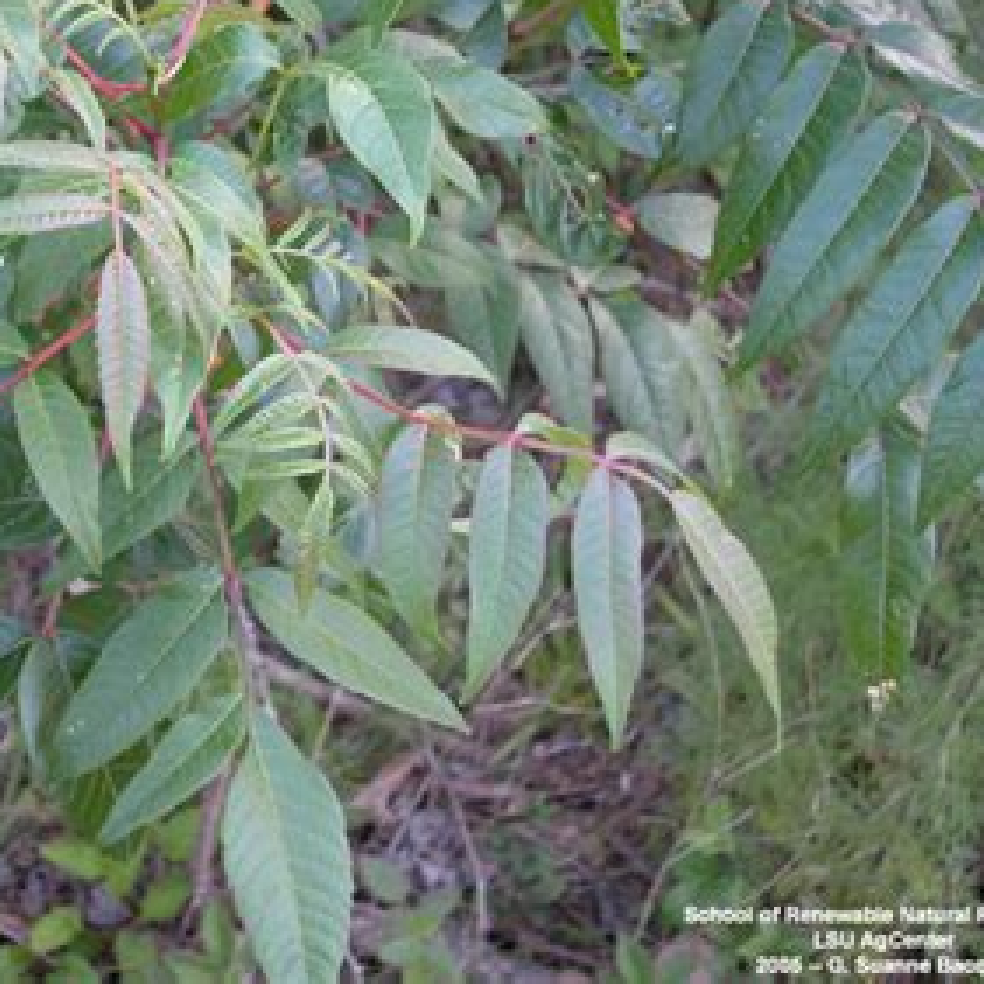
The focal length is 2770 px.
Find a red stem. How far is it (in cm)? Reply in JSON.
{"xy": [467, 428], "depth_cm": 69.1}
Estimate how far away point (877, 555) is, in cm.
73.4
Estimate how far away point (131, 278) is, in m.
0.61
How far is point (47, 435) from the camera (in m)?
0.66
